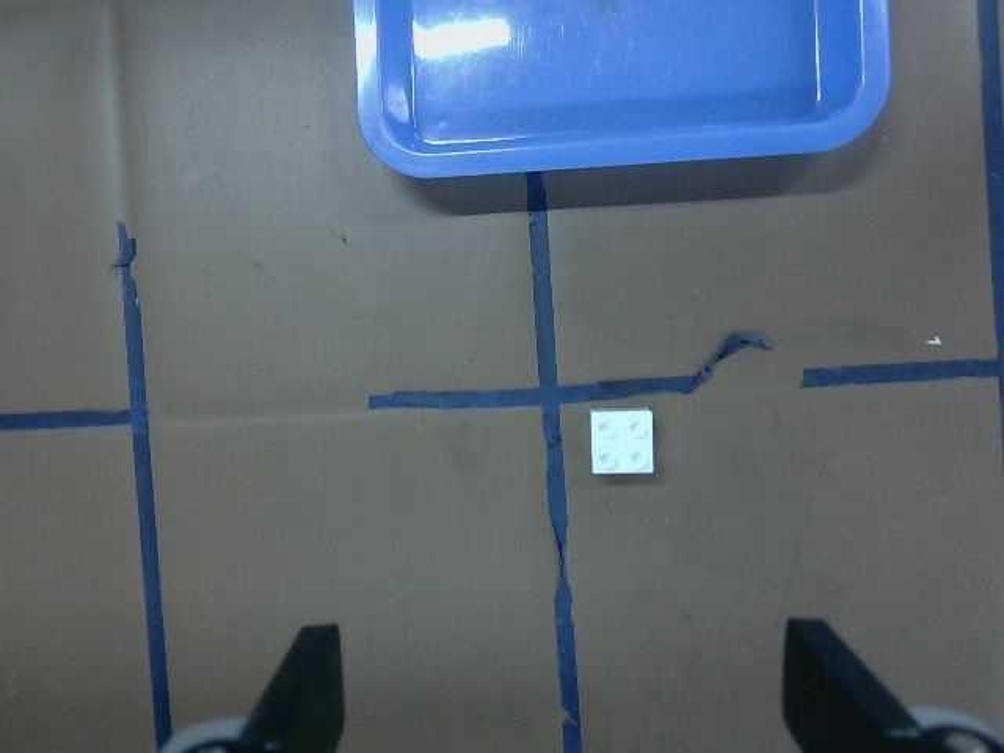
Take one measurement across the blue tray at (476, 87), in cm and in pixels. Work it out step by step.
Actual size: about 26.2 cm
Edge pixels: (358, 88), (887, 88)
Size in pixels = 887 - 358 = 529 px
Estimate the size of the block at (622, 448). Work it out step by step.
Actual size: about 3.3 cm
Edge pixels: (622, 410), (622, 472)
Size in pixels = 472 - 410 = 62 px
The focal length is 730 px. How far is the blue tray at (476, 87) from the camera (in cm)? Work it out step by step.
Distance from the camera = focal length * actual size / size in pixels = 730 * 26.2 / 529 = 36.2 cm
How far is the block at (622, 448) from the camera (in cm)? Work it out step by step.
Distance from the camera = focal length * actual size / size in pixels = 730 * 3.3 / 62 = 38.9 cm
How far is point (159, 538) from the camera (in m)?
0.43
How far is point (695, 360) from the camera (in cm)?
39.2
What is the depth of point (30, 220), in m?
0.43
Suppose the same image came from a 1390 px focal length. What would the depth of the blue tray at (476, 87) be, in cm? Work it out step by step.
Distance from the camera = focal length * actual size / size in pixels = 1390 * 26.2 / 529 = 68.8 cm
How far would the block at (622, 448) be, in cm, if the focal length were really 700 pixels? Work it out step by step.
Distance from the camera = focal length * actual size / size in pixels = 700 * 3.3 / 62 = 37.3 cm
